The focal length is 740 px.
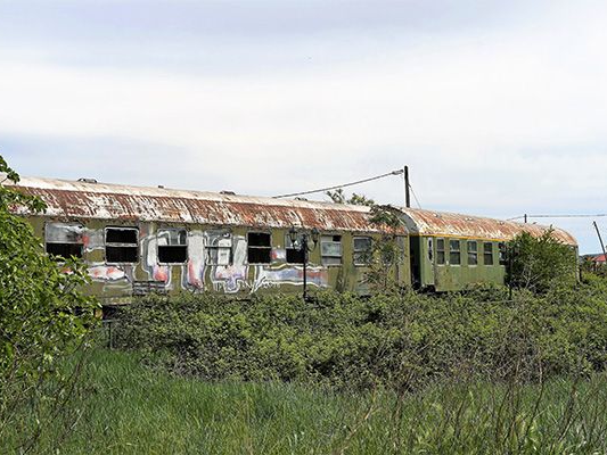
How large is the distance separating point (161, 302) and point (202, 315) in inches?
97.7

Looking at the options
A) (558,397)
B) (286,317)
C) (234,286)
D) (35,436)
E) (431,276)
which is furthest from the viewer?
(431,276)

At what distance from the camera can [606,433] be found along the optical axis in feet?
15.0

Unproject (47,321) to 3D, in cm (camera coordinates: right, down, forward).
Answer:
(-201, 74, 582)

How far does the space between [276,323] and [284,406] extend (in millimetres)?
6441

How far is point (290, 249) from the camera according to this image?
1722 cm

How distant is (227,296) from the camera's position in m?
15.6

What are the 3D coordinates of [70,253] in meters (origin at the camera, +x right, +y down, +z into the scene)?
(-4.19, 0.46, 13.32)

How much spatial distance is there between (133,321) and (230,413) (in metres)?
6.05

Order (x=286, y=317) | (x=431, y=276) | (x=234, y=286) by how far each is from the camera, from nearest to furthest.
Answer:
(x=286, y=317)
(x=234, y=286)
(x=431, y=276)

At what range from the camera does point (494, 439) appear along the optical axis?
4.09 meters

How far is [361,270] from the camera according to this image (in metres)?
19.1

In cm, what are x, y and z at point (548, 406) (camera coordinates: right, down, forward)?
(175, 128, 529)

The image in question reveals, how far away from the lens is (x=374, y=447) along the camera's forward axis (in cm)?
421

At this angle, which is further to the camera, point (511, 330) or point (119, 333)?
point (119, 333)

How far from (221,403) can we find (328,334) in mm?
4910

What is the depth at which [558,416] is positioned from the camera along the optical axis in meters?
5.33

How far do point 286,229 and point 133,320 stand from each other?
6.40 metres

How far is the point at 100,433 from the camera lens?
17.2 feet

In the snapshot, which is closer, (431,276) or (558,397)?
(558,397)

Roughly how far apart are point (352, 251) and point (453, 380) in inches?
580

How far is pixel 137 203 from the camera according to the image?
14.6 m

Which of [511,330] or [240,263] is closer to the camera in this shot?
[511,330]
